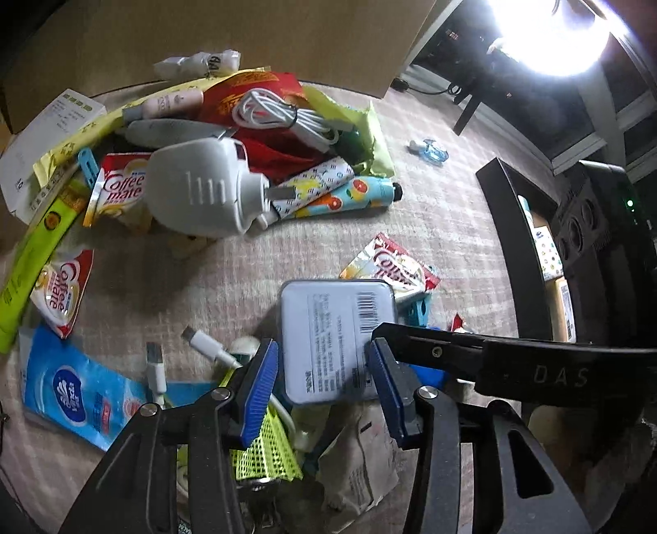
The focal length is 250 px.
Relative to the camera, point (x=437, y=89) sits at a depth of 14.4 inches.
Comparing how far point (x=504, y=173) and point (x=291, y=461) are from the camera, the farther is point (x=504, y=173).
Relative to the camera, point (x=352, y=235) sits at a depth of 7.5 inches.
